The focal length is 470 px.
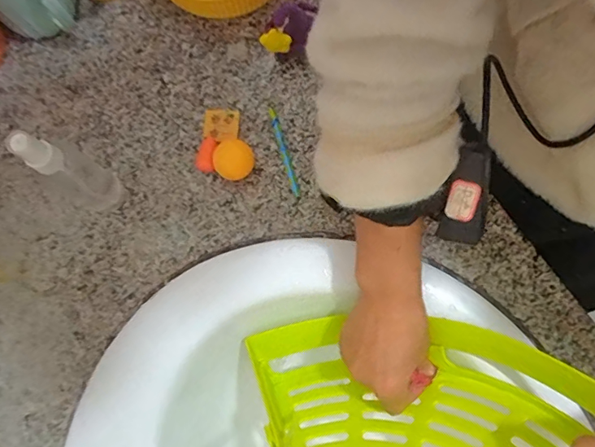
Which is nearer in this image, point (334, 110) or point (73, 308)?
point (334, 110)

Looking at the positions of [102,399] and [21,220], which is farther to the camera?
[21,220]

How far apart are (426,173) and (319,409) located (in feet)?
0.861

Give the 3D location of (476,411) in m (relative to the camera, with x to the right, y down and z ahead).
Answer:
(0.155, 0.161, 0.401)

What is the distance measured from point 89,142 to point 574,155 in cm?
45.1

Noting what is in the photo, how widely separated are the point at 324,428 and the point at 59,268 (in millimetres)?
292

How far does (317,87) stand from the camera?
0.489m

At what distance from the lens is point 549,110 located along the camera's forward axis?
35.9 cm

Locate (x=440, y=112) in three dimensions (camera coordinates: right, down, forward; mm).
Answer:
(92, -71, 295)

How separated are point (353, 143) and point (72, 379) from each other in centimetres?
34.2

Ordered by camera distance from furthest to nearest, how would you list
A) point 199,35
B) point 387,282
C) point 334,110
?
point 199,35 → point 387,282 → point 334,110

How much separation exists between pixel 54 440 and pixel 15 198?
0.232m

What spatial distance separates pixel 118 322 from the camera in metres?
0.455

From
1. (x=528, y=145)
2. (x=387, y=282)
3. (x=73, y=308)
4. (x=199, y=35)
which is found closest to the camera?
(x=387, y=282)

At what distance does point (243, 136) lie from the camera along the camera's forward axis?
48.0 centimetres

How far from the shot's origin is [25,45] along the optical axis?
1.667 ft

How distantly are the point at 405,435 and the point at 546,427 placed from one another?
0.112 m

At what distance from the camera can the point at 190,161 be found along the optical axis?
48.0 centimetres

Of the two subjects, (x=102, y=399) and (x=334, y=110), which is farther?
(x=102, y=399)

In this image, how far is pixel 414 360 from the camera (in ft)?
1.235

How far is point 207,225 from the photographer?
0.467 metres

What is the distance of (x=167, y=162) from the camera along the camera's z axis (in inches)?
18.96

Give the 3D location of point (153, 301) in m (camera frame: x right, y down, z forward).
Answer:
(-0.133, 0.072, 0.447)
